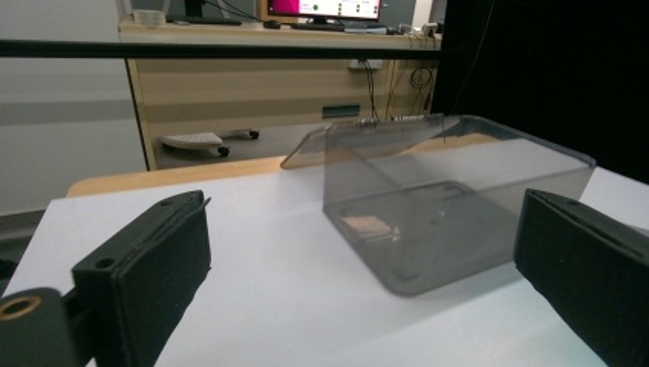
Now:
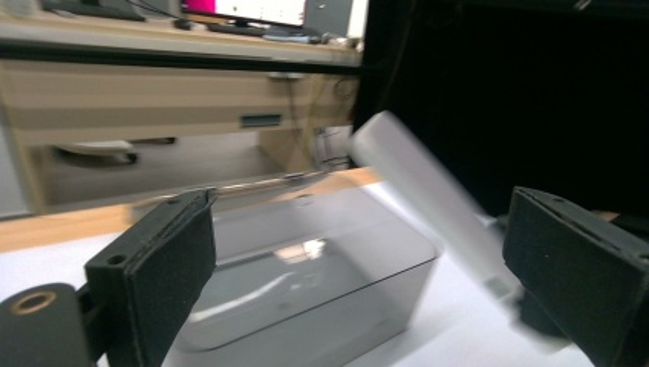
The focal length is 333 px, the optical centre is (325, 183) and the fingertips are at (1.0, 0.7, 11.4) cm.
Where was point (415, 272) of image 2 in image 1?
[572, 178]
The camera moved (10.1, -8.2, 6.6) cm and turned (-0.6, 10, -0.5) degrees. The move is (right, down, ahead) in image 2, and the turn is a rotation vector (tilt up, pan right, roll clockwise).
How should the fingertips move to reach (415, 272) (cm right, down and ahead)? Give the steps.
Match in image 1: (572, 178)
Lens distortion: small
Corrected for the turn = (572, 178) rotated by (0.6, -10, 0.5) degrees = (492, 177)
Disparity in y = 177 − 272 = -95 px
Pixels from centre = 177 − 183 = -6 px
Depth = (focal length × move down − pixels from centre × move ahead) / disparity = (333 × (-8.2) − (-6) × 6.6) / (-95) = (-2730.6 − (-39.6)) / (-95) = -2691 / (-95) = 28.3 cm
Right of the camera = (x − centre x) × depth / focal length = (415 − 325) × 28.3 / 333 = 7.6 cm
Down from the camera = (y − centre y) × depth / focal length = (272 − 183) × 28.3 / 333 = 7.6 cm
Offset = (right, down, depth) − fingertips = (7.6, 7.6, 28.3) − (1.0, 0.7, 11.4) = (6.6, 6.9, 16.9) cm
Between the fingers? no
